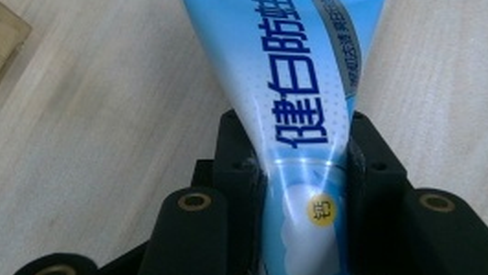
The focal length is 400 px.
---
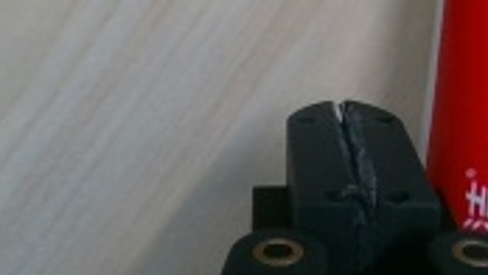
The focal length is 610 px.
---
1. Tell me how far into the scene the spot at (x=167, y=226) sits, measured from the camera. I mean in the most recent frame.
11.9 centimetres
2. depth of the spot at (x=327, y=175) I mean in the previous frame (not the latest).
8.1 centimetres
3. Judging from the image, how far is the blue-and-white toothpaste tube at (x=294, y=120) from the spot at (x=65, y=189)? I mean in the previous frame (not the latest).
7.6 centimetres
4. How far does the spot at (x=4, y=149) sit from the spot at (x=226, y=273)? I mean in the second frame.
7.1 centimetres
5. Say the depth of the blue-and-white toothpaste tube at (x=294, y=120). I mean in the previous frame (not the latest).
8.3 centimetres
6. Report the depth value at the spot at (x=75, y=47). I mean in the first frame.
12.5 centimetres
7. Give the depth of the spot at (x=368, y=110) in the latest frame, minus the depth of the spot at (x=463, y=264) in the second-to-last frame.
3.9 centimetres
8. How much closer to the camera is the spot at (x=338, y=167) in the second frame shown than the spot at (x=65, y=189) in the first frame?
3.7 centimetres
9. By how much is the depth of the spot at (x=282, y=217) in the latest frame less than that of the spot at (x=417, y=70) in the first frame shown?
3.7 centimetres
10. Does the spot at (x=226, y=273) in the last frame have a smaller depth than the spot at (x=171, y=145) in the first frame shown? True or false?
true
